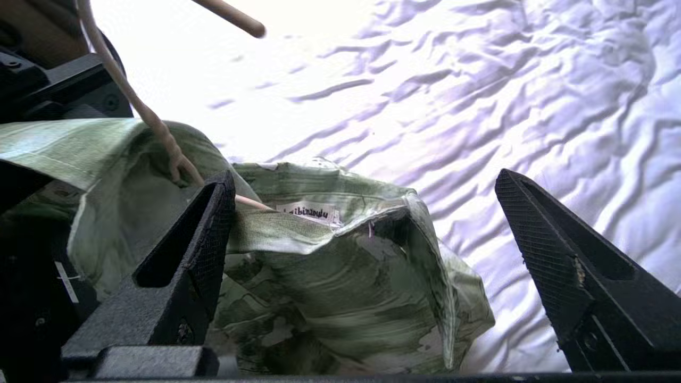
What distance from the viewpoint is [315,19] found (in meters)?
0.58

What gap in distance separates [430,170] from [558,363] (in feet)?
0.99

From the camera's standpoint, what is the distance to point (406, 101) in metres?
0.54

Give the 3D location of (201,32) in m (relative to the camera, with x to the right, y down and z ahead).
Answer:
(-0.243, -0.277, 0.590)

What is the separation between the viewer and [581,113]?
0.52 meters

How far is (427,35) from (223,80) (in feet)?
1.14

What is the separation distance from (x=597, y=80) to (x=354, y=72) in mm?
380

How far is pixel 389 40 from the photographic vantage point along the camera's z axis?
567mm

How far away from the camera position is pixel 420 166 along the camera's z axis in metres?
0.51

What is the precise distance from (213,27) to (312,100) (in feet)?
0.75

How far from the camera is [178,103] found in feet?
1.85

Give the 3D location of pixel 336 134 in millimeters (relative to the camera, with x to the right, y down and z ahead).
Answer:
(-8, -89, 533)

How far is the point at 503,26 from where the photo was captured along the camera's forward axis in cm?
56.0

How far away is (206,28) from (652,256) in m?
0.77

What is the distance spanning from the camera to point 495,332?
0.45 meters

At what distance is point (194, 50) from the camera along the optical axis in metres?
0.58

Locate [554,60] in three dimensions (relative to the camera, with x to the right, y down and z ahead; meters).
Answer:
(0.341, -0.211, 0.541)

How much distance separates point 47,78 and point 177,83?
0.43 metres
